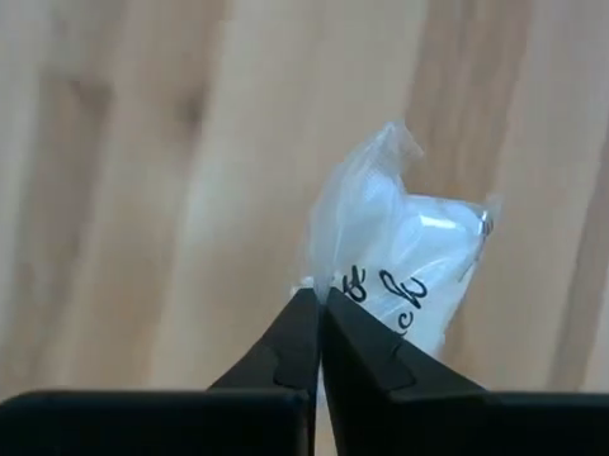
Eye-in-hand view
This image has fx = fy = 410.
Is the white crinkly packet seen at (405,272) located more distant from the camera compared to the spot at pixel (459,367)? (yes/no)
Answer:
no
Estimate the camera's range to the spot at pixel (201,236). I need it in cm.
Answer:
18.6 centimeters
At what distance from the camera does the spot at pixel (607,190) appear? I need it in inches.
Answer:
7.4 inches
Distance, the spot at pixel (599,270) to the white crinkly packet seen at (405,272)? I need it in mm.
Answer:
109 millimeters
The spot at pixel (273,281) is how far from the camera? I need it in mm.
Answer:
187 millimeters
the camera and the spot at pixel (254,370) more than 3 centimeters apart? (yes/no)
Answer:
yes
